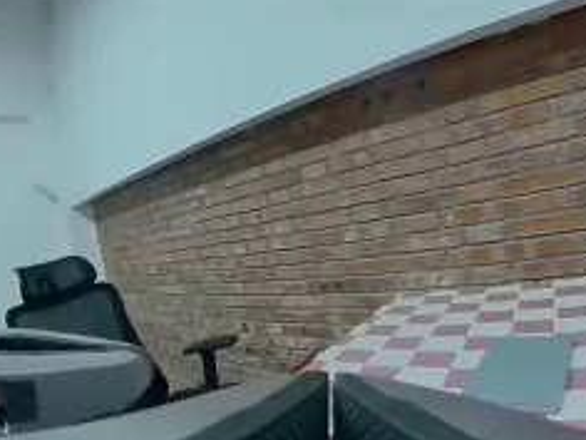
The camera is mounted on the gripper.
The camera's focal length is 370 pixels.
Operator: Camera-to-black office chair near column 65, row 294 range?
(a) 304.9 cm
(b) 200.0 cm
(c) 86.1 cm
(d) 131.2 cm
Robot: d
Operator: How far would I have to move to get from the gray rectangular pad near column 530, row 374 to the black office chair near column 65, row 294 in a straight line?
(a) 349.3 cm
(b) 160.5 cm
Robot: b
